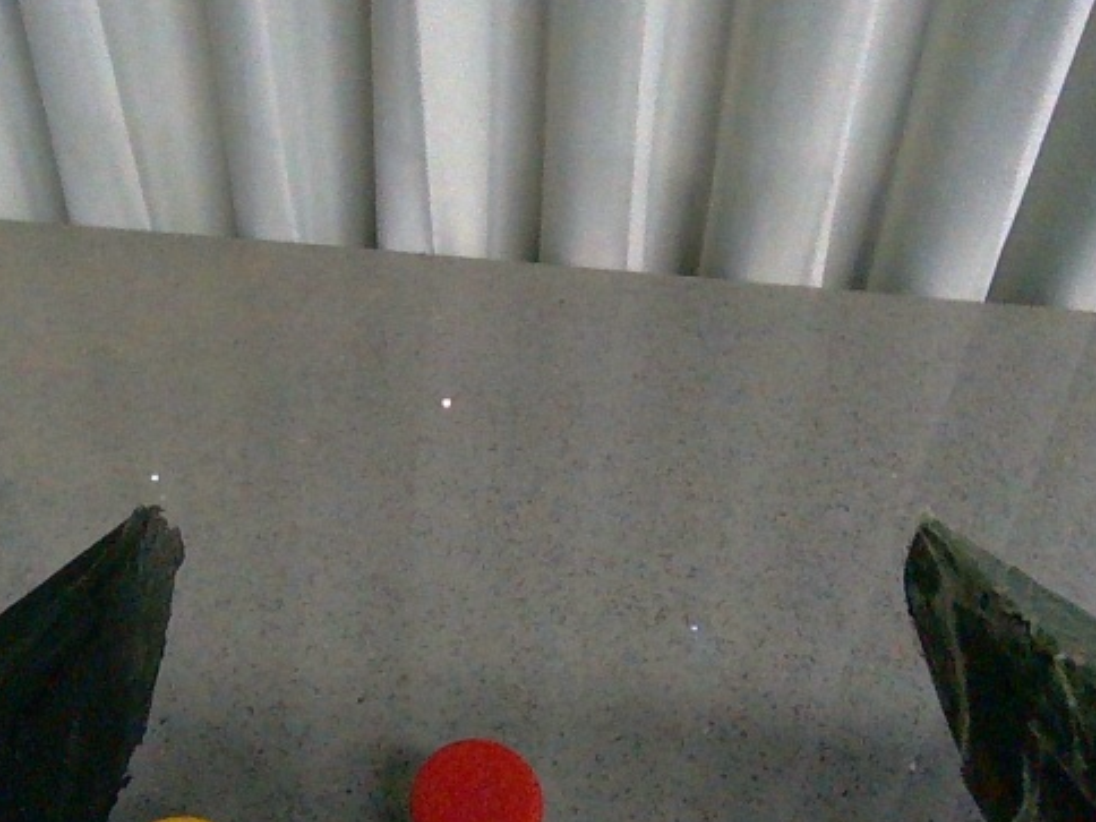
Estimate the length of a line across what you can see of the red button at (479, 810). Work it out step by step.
Physical size ≈ 3.6 cm
Opposite edges: (411, 810), (542, 810)
Size in pixels = 542 - 411 = 131 px
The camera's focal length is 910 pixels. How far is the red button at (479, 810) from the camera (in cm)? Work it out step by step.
Depth = focal length * physical size / size in pixels = 910 * 3.6 / 131 = 25.0 cm
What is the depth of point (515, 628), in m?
0.398
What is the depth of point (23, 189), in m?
0.732
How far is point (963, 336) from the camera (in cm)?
62.2
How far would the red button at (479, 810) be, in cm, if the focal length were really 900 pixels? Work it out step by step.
Depth = focal length * physical size / size in pixels = 900 * 3.6 / 131 = 24.7 cm
